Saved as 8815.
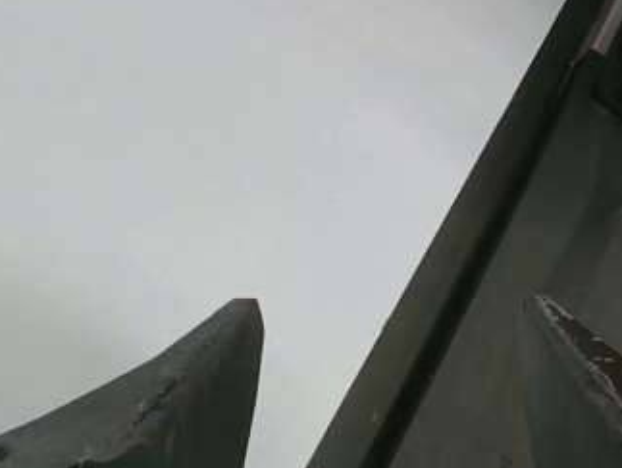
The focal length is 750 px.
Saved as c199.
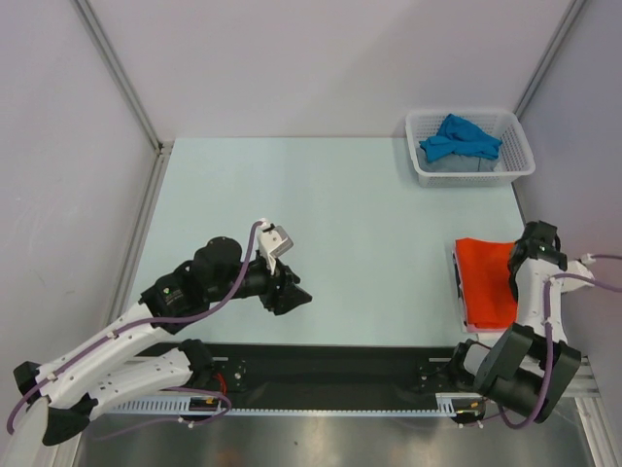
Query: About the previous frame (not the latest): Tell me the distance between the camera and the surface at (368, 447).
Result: approx. 374 mm
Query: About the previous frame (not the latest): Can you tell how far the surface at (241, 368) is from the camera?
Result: approx. 137 mm
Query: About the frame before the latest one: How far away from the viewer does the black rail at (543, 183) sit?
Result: approx. 431 mm
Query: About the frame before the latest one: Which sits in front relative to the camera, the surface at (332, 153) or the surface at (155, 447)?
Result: the surface at (155, 447)
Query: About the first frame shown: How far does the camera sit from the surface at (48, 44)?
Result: approx. 390 mm
